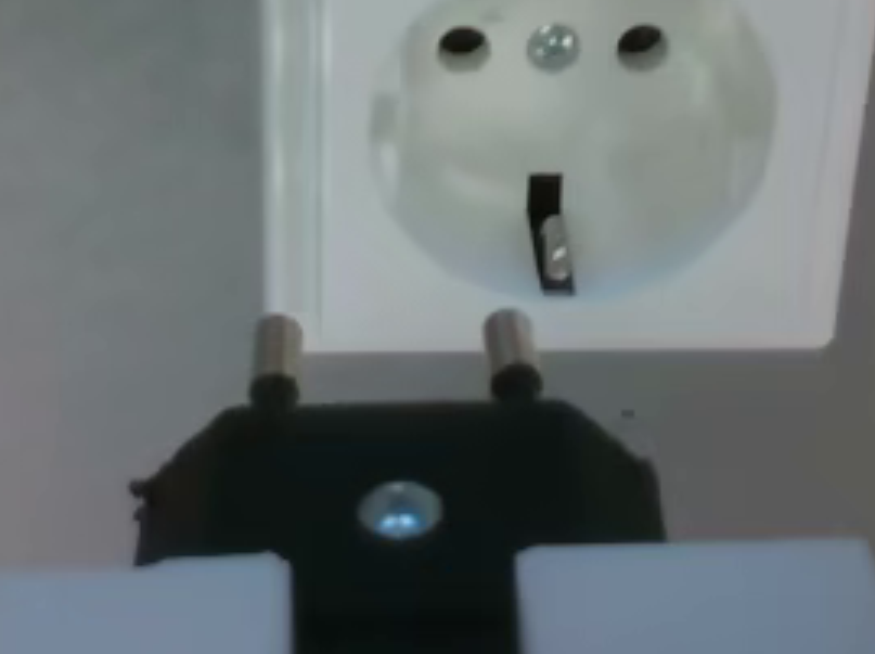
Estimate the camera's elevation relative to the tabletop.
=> 8.8in
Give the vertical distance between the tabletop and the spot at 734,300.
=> 2.0in
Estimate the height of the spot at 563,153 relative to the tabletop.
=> 1.4in
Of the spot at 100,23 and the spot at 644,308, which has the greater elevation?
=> the spot at 644,308
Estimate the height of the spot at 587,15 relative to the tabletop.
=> 1.4in
